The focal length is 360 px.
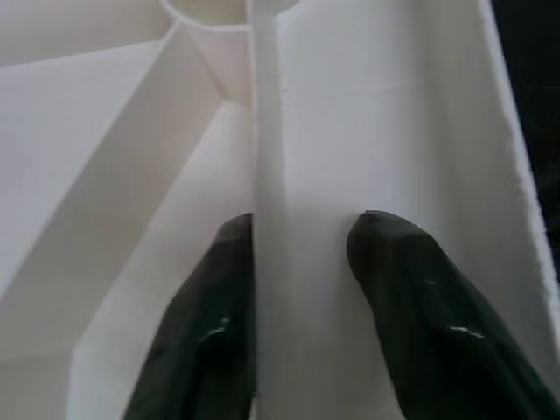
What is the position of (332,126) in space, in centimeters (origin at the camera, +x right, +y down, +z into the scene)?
(1.6, -2.7, 11.7)

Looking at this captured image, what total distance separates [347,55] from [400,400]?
4.12 inches

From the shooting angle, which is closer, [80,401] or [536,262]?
[536,262]

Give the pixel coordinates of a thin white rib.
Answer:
(264, 175)

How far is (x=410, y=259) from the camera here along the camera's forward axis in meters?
0.068

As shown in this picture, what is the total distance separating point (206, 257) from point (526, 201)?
6.9cm

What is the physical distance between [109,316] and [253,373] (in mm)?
67

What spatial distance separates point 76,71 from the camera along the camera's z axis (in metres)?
0.146

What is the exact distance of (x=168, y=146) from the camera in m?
0.116

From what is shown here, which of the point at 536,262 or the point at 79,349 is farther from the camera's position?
the point at 79,349

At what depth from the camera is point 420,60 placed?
0.380 feet

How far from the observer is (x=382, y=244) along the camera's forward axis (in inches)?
3.01

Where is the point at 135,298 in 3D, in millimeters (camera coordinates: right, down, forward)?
(-48, 29, 113)

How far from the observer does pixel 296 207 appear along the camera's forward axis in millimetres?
111

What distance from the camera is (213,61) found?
0.114 metres

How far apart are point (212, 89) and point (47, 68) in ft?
0.271

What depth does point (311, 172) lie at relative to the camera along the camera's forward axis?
0.114 m

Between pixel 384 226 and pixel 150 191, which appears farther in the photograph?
pixel 150 191
